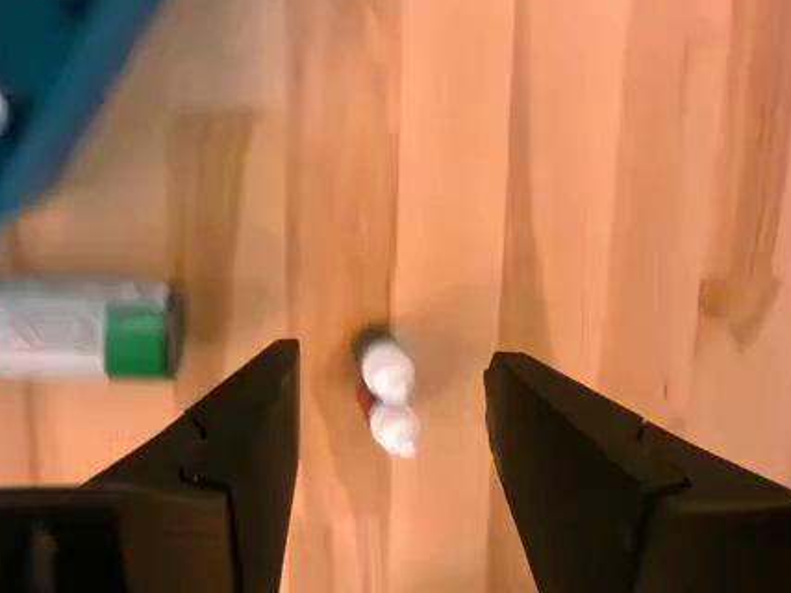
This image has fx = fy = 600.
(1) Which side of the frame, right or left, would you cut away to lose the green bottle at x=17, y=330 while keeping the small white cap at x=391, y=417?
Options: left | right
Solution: left
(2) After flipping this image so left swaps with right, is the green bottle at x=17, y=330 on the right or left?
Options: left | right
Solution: right
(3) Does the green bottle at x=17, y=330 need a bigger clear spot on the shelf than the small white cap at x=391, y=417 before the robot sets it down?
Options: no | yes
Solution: yes
